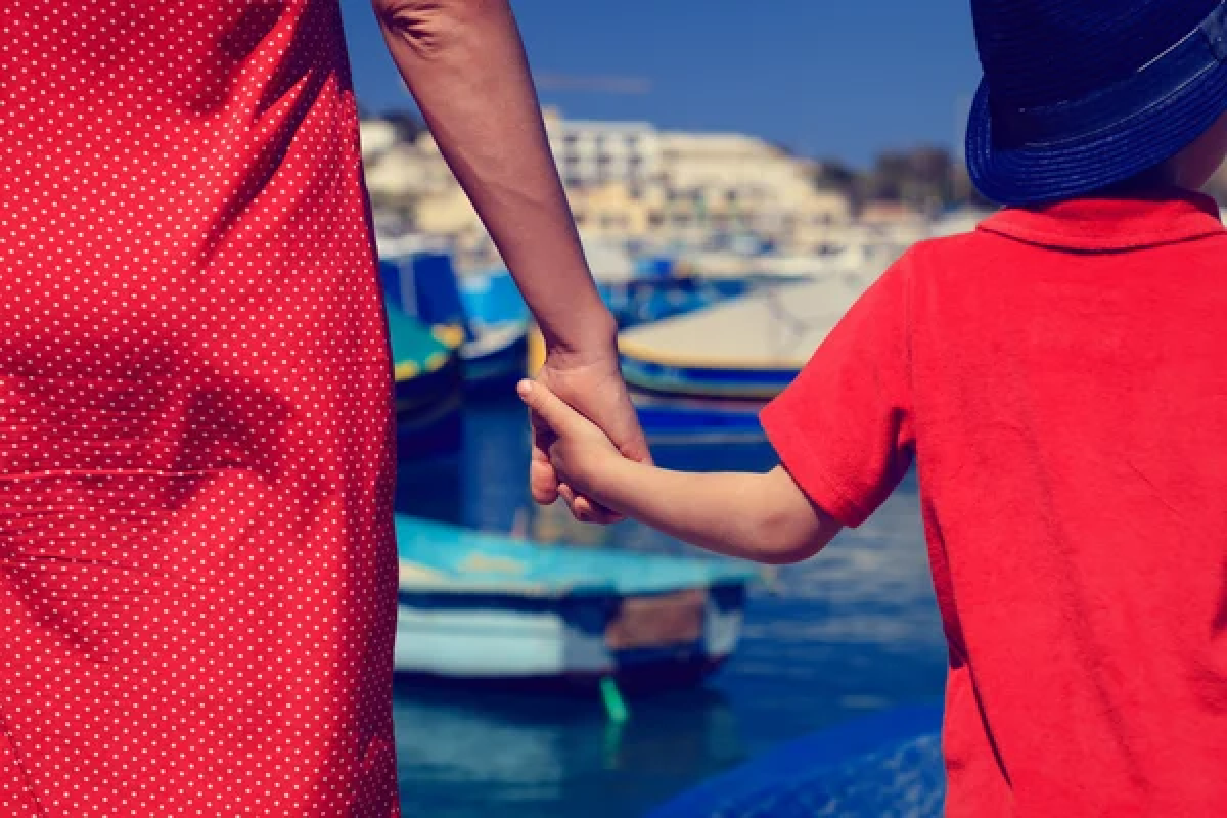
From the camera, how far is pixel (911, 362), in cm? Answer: Maybe 162.7 cm.
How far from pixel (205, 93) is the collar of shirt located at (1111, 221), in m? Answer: Roughly 0.605 m.
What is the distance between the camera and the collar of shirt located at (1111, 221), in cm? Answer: 162.4 cm, roughly.
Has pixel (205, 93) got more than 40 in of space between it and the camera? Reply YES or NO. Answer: YES
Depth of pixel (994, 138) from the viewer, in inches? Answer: I'd estimate 65.5 in.
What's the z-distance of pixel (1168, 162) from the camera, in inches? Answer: It's roughly 64.1 in from the lens.
